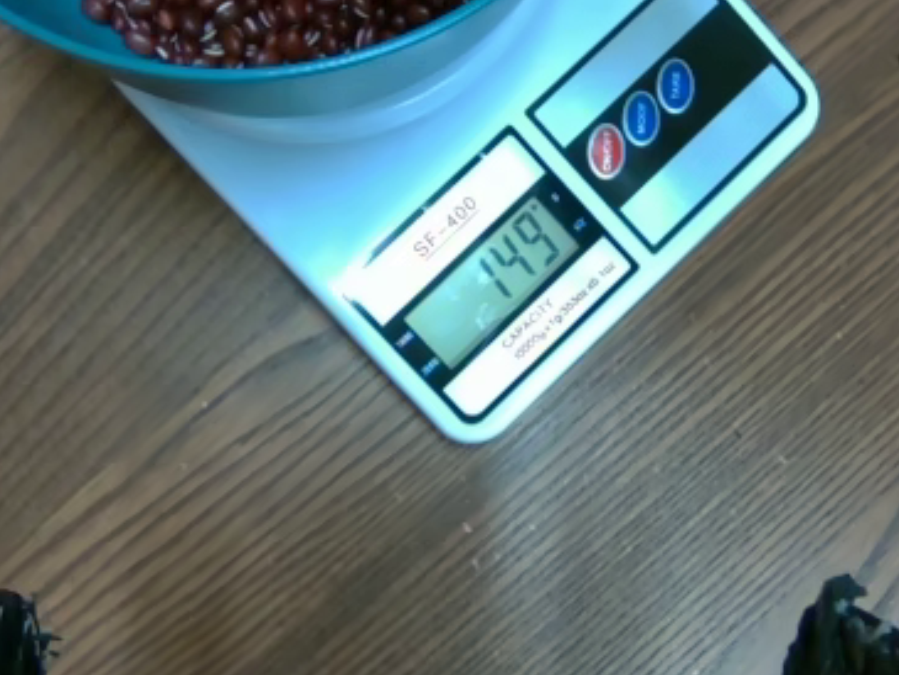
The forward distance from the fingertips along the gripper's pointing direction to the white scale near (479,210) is 6.0 inches.
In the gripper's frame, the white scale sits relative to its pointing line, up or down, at 0.4 inches up.
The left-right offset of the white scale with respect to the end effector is 0.6 inches to the right.
